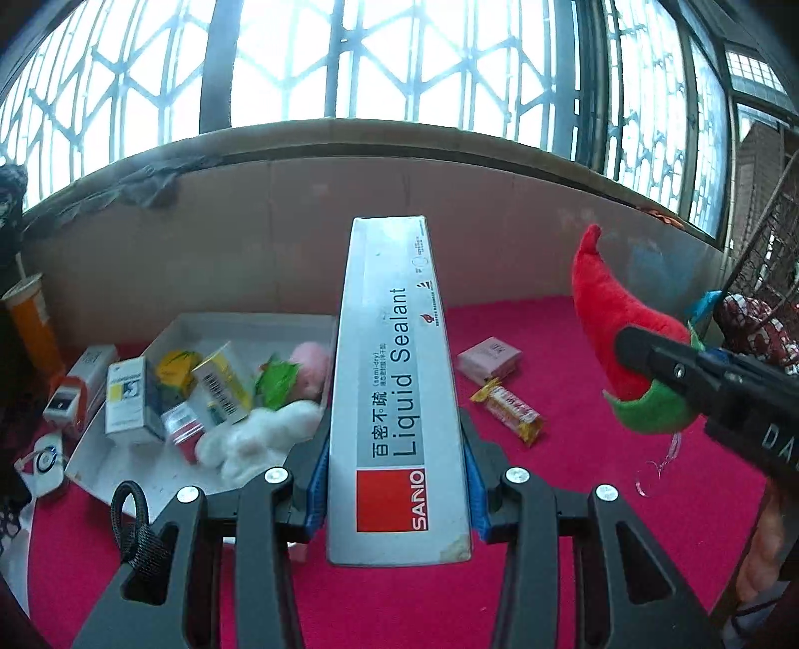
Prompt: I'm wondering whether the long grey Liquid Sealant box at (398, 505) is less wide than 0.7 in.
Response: no

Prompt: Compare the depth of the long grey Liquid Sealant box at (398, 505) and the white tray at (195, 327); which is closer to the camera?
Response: the long grey Liquid Sealant box

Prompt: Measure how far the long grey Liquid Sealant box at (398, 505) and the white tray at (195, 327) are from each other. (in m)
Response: approximately 0.424 m

